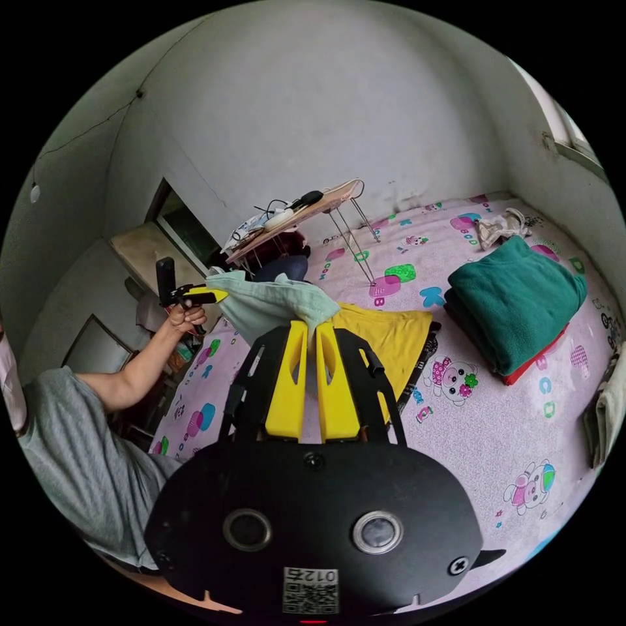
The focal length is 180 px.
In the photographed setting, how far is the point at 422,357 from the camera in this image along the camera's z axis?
1.839 feet

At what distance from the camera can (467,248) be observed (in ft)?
2.508

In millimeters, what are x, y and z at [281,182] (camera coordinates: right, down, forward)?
(-322, -1296, 1447)

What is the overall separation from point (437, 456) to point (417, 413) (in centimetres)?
14.9

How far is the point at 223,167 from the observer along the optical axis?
1.361 meters

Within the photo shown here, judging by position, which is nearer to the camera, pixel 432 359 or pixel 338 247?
pixel 432 359

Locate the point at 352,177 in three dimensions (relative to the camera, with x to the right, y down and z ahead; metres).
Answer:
(0.321, -1.221, 1.289)

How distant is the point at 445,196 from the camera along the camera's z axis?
3.756ft

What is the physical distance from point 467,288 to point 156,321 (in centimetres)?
432.5

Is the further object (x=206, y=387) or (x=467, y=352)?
(x=206, y=387)

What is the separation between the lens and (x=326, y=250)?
1589mm

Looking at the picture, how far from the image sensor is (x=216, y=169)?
1387 mm

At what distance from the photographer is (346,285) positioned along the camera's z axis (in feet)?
3.569

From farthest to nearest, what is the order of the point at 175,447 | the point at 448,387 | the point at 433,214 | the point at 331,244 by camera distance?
the point at 331,244, the point at 433,214, the point at 175,447, the point at 448,387

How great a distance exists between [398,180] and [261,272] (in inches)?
53.78

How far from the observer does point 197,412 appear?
0.958 meters

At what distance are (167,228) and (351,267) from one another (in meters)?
3.573

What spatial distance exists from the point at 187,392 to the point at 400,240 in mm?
1955

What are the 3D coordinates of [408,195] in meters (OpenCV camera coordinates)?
(0.818, -1.081, 1.272)

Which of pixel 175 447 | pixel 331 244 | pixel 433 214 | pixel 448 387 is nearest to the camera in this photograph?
pixel 448 387

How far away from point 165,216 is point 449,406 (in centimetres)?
455.5

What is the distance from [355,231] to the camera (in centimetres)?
157.0
